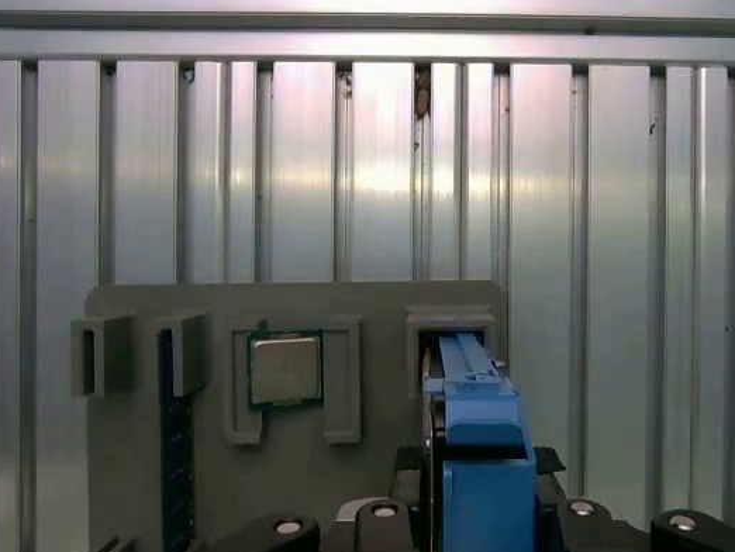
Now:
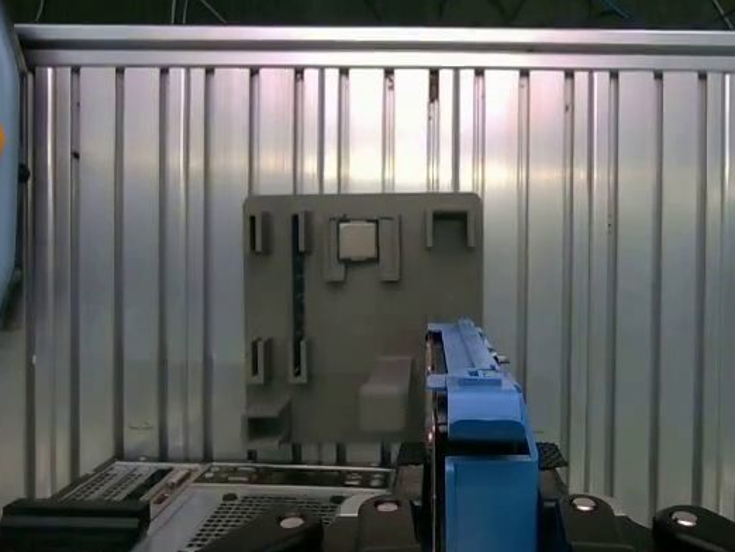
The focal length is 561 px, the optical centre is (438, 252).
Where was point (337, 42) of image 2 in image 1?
[251, 17]
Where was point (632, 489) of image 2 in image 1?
out of view
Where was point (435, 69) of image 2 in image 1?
[425, 63]
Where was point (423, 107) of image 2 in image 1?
[404, 127]
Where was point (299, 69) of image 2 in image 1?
[187, 63]
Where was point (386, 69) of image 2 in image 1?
[339, 63]
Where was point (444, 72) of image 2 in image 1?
[440, 68]
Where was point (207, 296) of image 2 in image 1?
[26, 459]
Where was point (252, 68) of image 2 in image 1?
[105, 60]
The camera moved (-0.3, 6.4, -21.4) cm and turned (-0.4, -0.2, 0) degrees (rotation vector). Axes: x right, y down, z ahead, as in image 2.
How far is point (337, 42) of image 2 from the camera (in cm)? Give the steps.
Match in image 1: (251, 17)
Lens distortion: small
Corrected for the turn = (251, 17) rotated by (0.4, 0.2, 0) degrees = (253, 13)
Disparity in x = 253 - 337 = -84 px
Pixels from centre = 253 - 438 = -185 px
Depth = (focal length * move right - pixels from centre * move ahead) / disparity = (561 * (-0.3) - (-185) * (-21.4)) / (-84) = (-168.3 - 3959) / (-84) = -4127.3 / (-84) = 49.1 cm
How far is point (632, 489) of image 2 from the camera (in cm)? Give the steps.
Match in image 1: out of view, so can't triangulate
Depth ~ 50.0 cm
